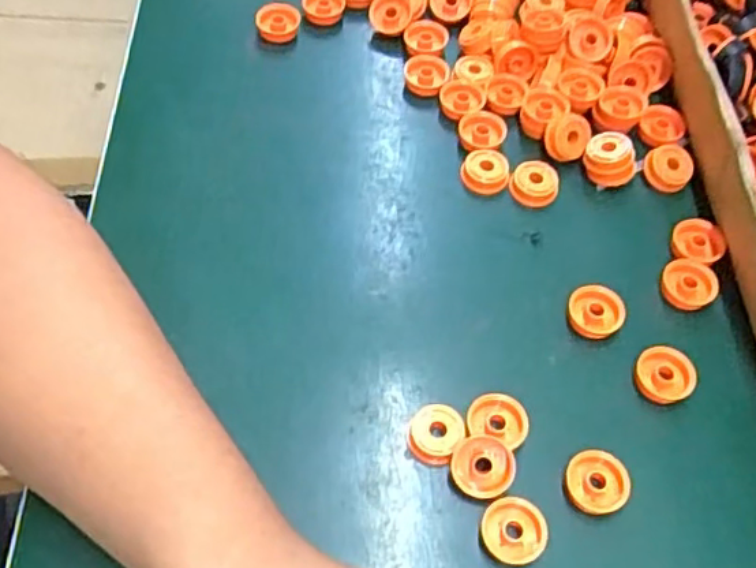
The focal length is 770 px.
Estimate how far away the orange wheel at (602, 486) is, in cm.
32.4
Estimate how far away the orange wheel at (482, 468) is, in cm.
32.1
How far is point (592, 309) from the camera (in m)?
0.361
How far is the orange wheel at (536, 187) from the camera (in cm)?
41.3
